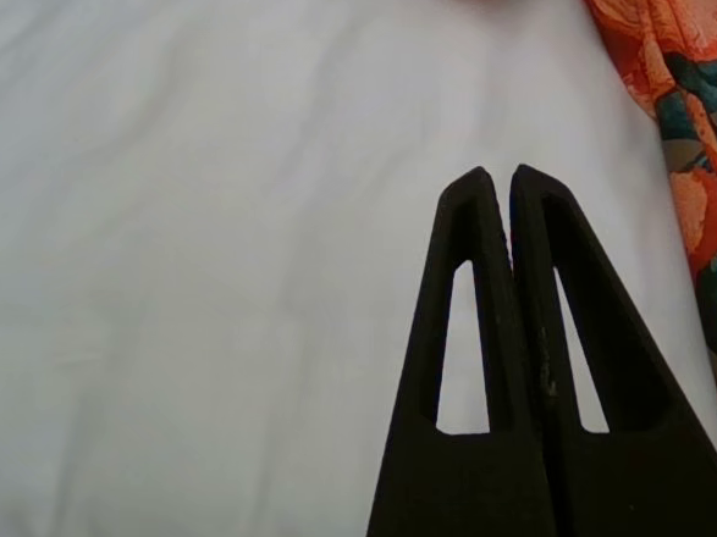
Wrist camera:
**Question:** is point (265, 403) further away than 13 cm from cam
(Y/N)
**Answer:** Y

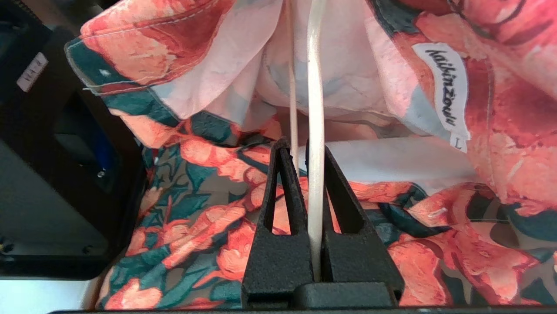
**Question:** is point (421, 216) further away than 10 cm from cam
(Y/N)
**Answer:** Y

